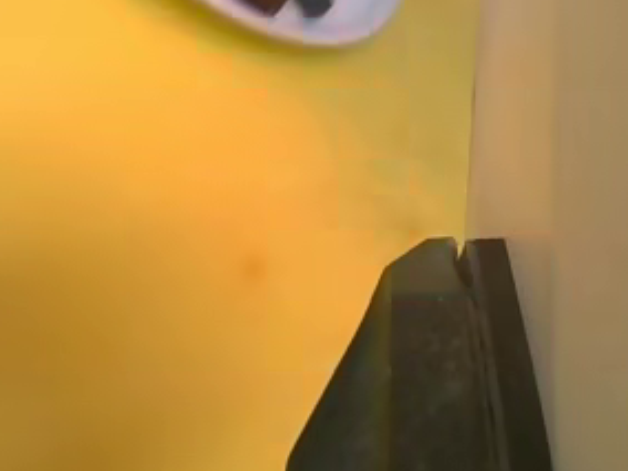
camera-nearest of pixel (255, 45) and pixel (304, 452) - pixel (304, 452)
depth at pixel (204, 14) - 0.22 meters
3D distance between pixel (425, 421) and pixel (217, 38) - 0.17 meters
